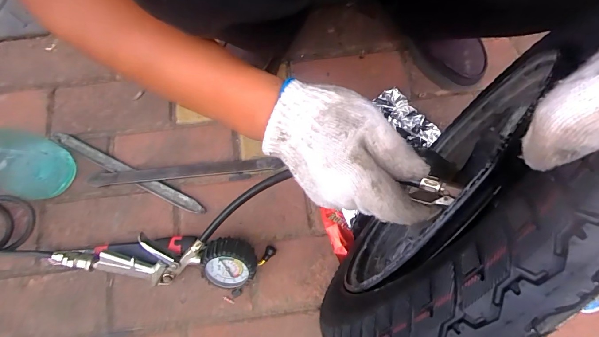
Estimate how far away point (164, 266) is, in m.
0.410
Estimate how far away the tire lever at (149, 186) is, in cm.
50.2
